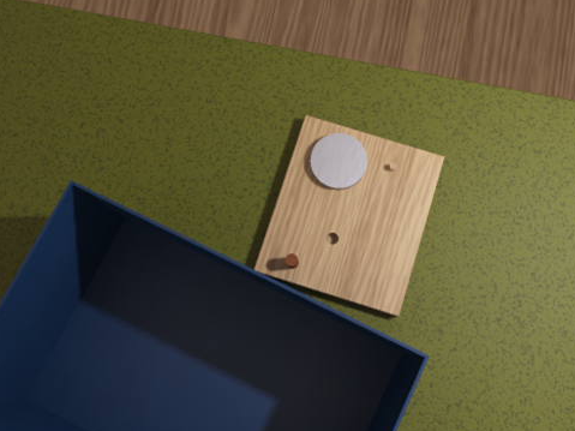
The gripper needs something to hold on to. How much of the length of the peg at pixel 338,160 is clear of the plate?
0.8 cm
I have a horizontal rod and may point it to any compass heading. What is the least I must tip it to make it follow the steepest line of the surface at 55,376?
0 degrees
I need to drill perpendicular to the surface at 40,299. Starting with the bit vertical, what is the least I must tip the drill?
90 degrees
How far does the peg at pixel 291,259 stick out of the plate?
2.1 cm
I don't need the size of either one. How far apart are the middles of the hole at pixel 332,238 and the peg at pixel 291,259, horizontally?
4.1 cm
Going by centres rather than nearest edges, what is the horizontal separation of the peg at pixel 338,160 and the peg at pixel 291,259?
9.9 cm
